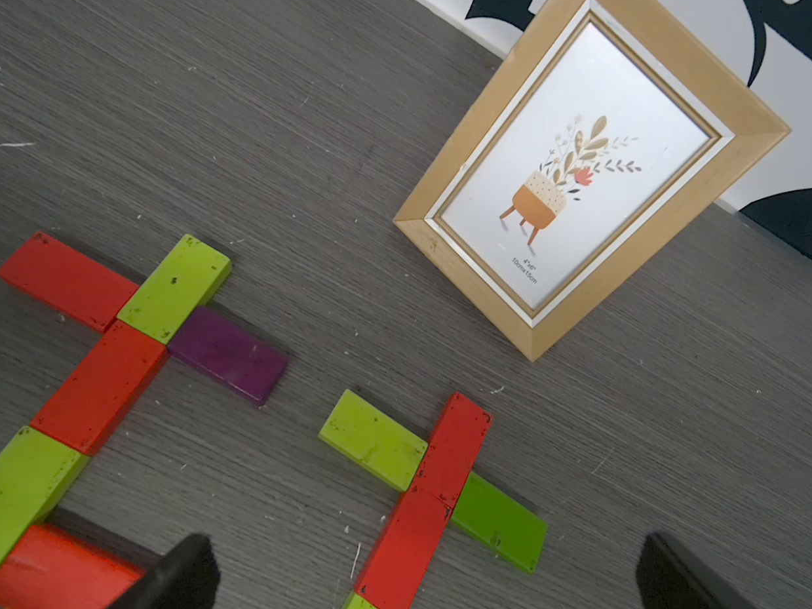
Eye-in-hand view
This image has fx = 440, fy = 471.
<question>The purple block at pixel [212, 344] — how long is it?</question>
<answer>0.059 meters.</answer>
